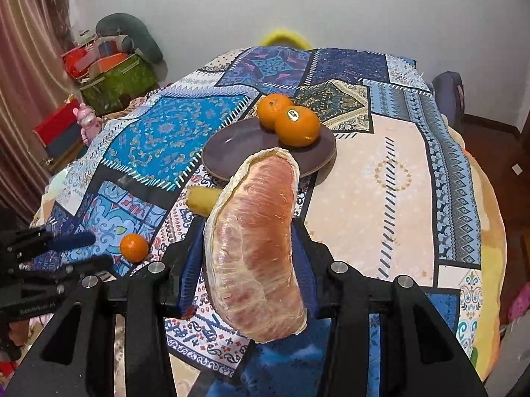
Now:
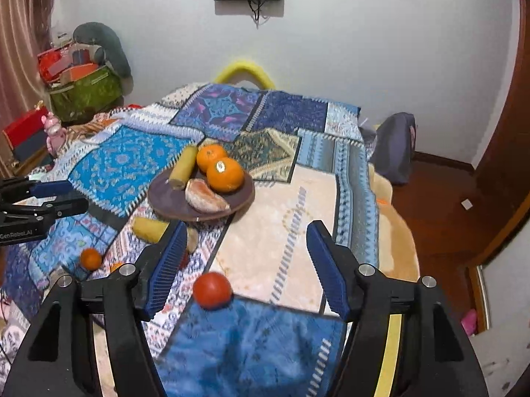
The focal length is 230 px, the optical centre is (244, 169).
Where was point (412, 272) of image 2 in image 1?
[501, 234]
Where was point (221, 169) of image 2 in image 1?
[295, 117]
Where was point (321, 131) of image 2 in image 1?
[386, 81]
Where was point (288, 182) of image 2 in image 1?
[370, 131]
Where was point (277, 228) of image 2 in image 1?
[371, 185]
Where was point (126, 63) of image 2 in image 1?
[157, 48]
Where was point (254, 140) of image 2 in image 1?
[319, 92]
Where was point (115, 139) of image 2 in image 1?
[156, 109]
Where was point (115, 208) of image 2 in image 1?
[161, 183]
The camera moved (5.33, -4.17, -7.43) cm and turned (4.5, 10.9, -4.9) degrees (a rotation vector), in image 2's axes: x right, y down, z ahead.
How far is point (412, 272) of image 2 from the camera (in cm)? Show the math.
In image 1: (501, 234)
Lens distortion: too large to triangulate
Estimated depth: about 30.5 cm
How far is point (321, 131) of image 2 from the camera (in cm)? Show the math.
In image 1: (386, 81)
Lens distortion: too large to triangulate
Estimated depth: about 56.6 cm
